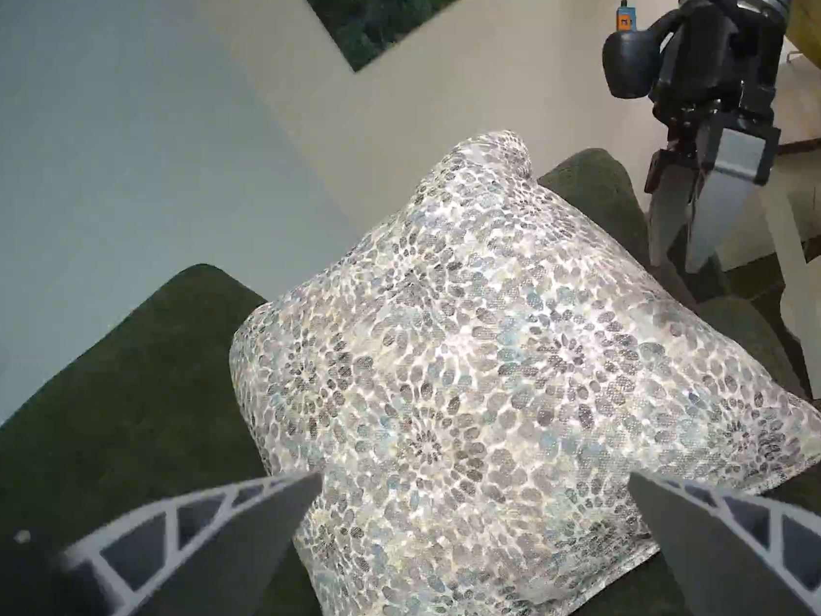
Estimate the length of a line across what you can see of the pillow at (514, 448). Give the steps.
Actual span: about 36.2 cm
Opposite edges: (369, 232), (608, 587)
Span in pixels = sqrt((608 - 369)^2 + (587 - 232)^2) = 428 px
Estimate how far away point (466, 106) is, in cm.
141.7
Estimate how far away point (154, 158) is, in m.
1.082
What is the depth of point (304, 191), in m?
1.552
